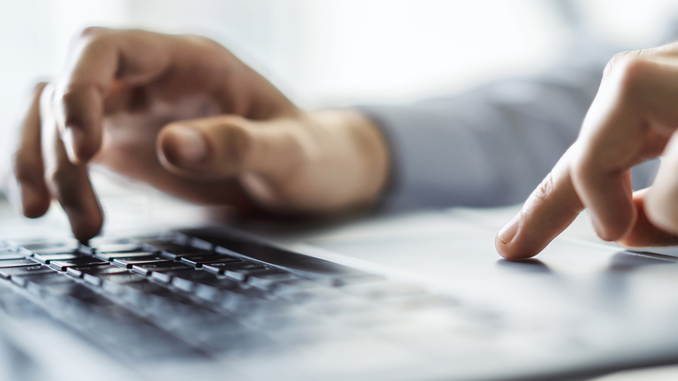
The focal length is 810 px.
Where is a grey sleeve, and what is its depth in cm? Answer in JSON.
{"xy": [488, 139], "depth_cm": 44.2}
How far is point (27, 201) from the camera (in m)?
0.30
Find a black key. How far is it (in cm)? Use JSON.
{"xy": [159, 267], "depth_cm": 23.3}
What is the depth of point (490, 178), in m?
0.43
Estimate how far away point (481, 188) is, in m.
0.43
